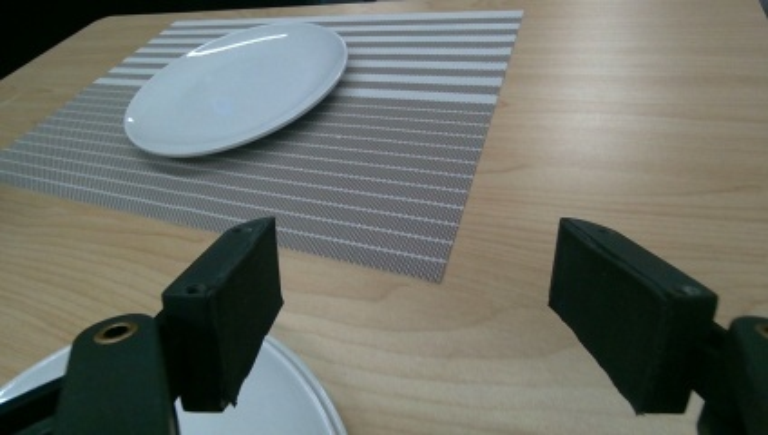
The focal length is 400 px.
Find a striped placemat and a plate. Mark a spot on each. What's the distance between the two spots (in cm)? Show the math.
Striped placemat: at (359, 176), depth: about 26.2 cm
Plate: at (238, 87), depth: about 37.1 cm
Gap across the image: about 15.4 cm
Depth gap = 37.1 - 26.2 = 10.9 cm
Distance = sqrt(gap across the image^2 + depth gap^2) = sqrt(15.4^2 + 10.9^2) = 18.9 cm
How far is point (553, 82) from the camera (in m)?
0.29
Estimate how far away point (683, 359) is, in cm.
6.5
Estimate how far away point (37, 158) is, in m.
0.36
